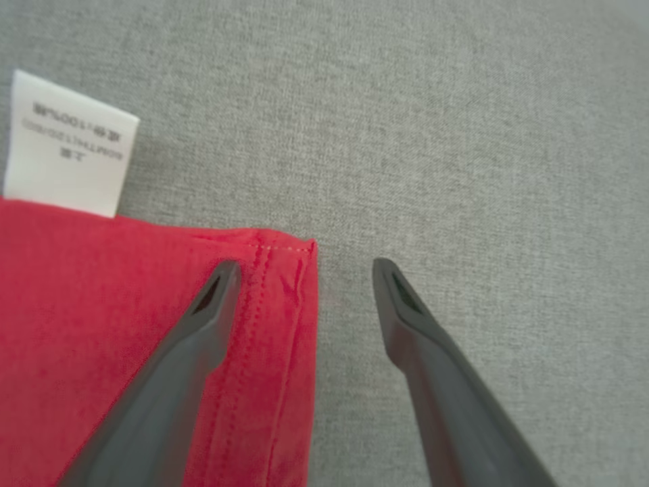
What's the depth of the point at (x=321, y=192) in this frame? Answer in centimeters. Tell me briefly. Looking through the camera, the point at (x=321, y=192) is about 11.6 cm away.
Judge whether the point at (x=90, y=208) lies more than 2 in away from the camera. yes
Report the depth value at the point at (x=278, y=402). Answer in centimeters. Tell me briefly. The camera sees the point at (x=278, y=402) at a depth of 10.0 cm.
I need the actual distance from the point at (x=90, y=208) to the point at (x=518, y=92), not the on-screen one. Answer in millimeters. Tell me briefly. A string stretched from the point at (x=90, y=208) to the point at (x=518, y=92) would measure 178 mm.
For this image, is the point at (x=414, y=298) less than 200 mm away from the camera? yes
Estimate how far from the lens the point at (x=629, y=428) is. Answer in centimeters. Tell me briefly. The camera is separated from the point at (x=629, y=428) by 15.3 cm.
